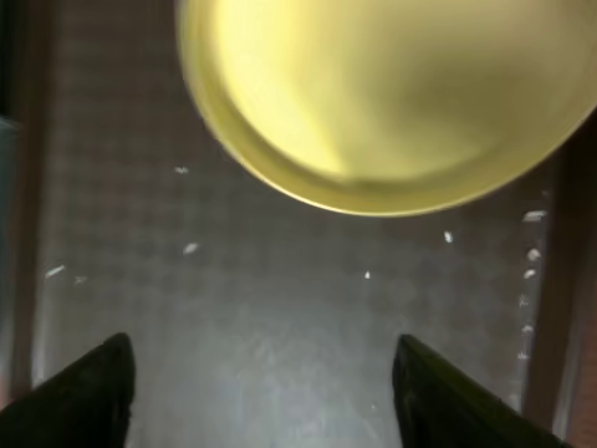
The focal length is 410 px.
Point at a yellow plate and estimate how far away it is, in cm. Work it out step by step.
Location: (384, 103)
Edges: (198, 108), (595, 108)
Apparent size = 595 - 198 = 397 px
True size ≈ 17.1 cm
Distance from the camera = focal length × true size / apparent size = 410 × 17.1 / 397 = 17.7 cm
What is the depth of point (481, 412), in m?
0.061
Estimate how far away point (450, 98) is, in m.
0.179
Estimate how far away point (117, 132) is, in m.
0.234
